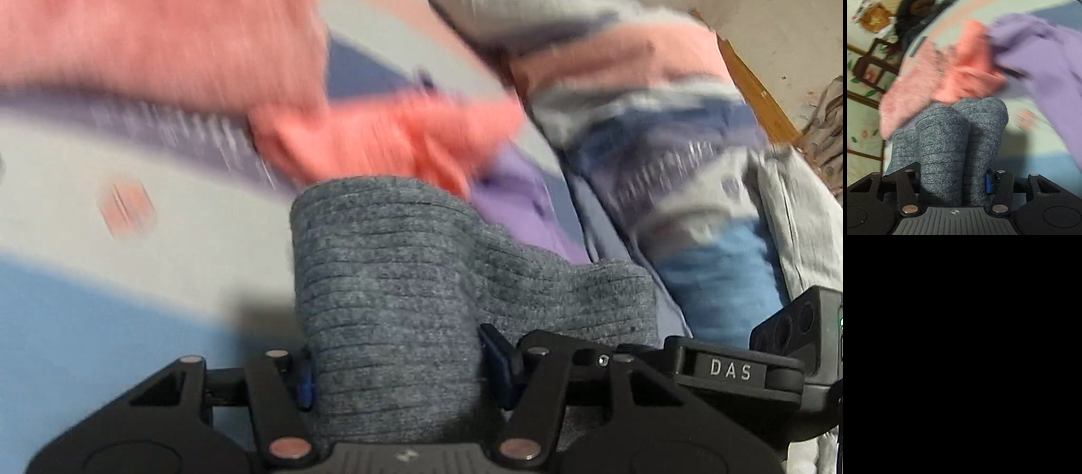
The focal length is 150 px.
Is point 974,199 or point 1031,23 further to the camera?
point 1031,23

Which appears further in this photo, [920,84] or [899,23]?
[899,23]

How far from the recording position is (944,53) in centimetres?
45.4

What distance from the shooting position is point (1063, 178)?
159 mm

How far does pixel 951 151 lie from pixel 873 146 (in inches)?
74.27

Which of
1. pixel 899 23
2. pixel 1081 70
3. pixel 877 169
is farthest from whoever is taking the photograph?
pixel 877 169

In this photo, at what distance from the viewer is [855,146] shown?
4.571ft

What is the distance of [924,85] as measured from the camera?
0.425 meters

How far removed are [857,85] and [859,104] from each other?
10.70 inches

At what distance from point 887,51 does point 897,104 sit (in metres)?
1.391

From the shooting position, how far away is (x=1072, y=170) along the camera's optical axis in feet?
0.504

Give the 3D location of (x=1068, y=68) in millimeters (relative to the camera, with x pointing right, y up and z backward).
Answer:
(149, 73, -174)

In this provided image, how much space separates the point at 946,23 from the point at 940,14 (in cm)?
26.4

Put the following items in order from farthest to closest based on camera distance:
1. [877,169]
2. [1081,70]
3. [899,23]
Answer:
1. [877,169]
2. [899,23]
3. [1081,70]

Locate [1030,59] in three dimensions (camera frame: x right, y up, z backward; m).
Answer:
(0.107, 0.095, -0.217)

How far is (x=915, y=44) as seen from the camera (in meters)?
0.905

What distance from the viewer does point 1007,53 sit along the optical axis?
0.261 meters

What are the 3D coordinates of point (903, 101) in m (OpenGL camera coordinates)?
(-0.208, 0.057, -0.491)

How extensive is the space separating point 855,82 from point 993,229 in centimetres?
220.0

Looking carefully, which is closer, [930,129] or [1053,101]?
[930,129]

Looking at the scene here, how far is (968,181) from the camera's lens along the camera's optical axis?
0.337 feet

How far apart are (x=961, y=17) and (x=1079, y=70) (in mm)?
587

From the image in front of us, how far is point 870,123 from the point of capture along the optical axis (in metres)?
1.653
